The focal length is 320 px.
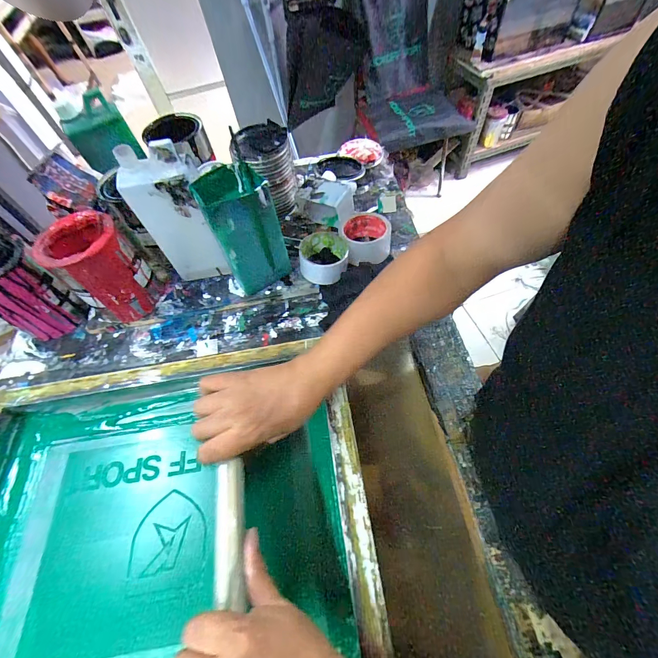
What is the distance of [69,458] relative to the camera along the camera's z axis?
1.483 ft

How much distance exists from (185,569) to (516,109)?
7.641ft

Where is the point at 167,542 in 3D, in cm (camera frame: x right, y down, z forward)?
(-19.4, 25.6, 39.4)

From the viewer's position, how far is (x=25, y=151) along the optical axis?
4.985ft

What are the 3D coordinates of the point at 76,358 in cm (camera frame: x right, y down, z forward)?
(-41.9, 5.0, 54.2)

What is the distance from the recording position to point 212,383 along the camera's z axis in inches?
13.95

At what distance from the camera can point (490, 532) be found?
0.36m

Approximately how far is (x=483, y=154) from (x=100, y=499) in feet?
7.43

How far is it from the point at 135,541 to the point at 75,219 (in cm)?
44.8

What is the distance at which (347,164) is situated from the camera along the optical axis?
27.94 inches

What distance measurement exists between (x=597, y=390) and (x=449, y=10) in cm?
209.6

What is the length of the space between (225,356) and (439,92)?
1.82m

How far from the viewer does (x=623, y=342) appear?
1.076 feet

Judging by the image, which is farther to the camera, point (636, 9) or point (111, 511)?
point (636, 9)

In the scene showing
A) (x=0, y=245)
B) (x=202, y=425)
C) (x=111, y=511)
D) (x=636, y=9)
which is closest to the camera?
(x=202, y=425)

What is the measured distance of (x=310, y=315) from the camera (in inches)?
21.27

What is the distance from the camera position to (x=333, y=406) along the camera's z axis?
418mm

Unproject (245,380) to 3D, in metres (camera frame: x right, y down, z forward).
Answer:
(-0.089, 0.054, 0.345)

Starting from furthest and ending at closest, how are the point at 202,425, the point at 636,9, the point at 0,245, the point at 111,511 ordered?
the point at 636,9 > the point at 0,245 > the point at 111,511 > the point at 202,425

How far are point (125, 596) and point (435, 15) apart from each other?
7.433 ft

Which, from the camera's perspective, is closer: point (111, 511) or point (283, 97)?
point (111, 511)

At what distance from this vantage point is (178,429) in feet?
1.51

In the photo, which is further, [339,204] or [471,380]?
[339,204]
